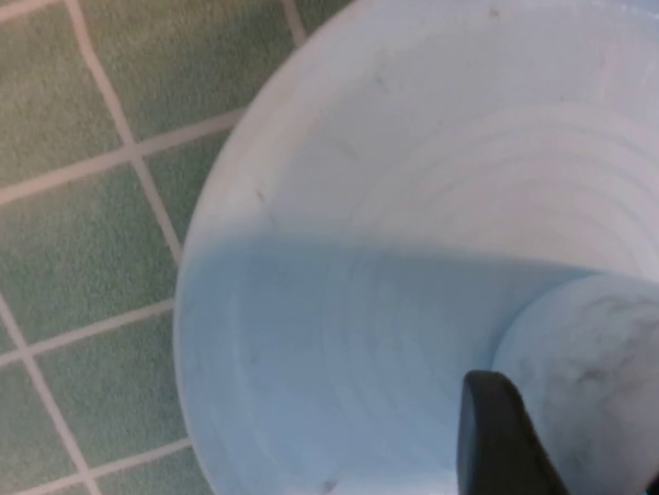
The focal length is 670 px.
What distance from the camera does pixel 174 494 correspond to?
21.6 cm

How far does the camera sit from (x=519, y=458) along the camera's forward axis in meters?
0.085

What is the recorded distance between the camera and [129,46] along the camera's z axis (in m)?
0.189

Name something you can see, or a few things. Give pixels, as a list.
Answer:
- plate (341, 313)
- scuffed cup wall (604, 357)

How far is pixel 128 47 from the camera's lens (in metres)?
0.189

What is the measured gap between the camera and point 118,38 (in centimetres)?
18.8
